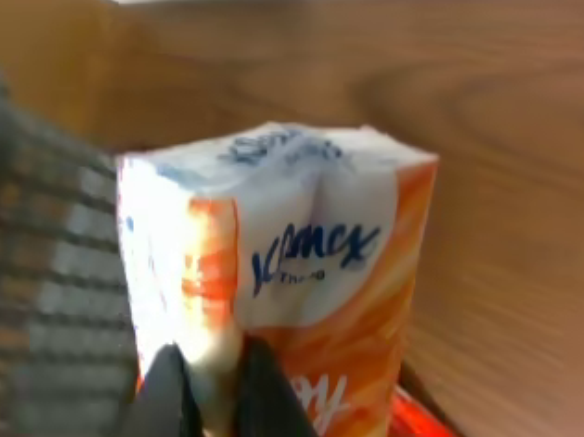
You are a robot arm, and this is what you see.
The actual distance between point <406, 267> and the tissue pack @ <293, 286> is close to 1 inch.
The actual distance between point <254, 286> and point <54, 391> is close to 19 inches.
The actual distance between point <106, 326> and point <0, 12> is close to 18 inches.
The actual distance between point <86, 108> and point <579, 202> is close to 26 inches.
